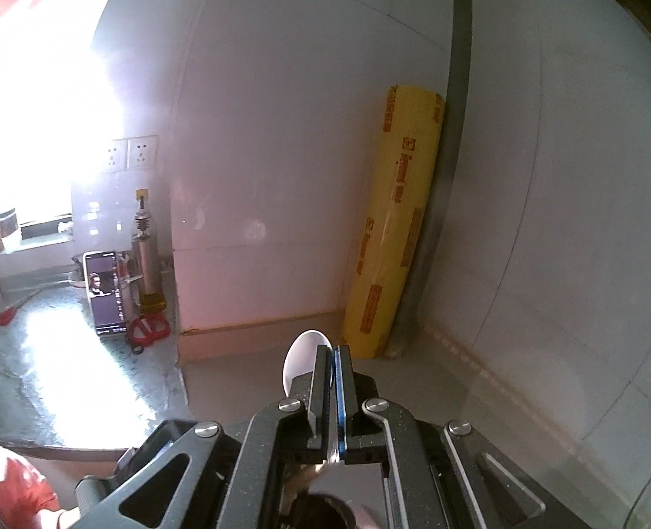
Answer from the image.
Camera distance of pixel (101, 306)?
Approx. 38.1 centimeters.

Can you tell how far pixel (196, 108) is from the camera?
Approx. 29.1 centimeters.

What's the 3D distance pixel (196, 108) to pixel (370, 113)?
Approx. 28.1 centimeters.

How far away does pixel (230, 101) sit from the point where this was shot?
Approx. 30.8 centimeters.

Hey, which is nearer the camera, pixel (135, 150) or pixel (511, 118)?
Pixel (511, 118).

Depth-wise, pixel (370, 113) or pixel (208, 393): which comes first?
Pixel (208, 393).

